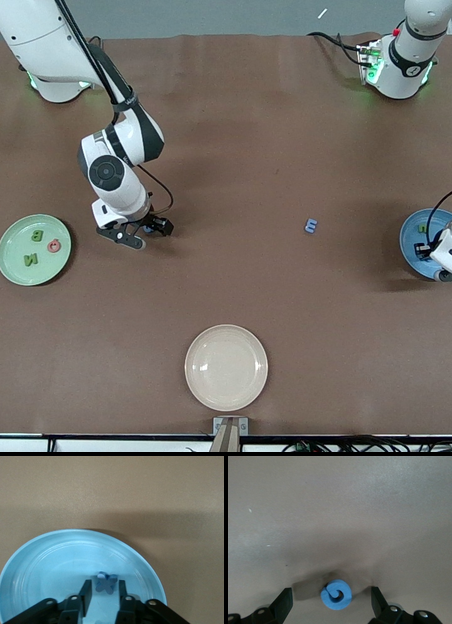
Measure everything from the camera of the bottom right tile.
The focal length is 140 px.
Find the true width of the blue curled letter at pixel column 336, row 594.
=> 3.3 cm
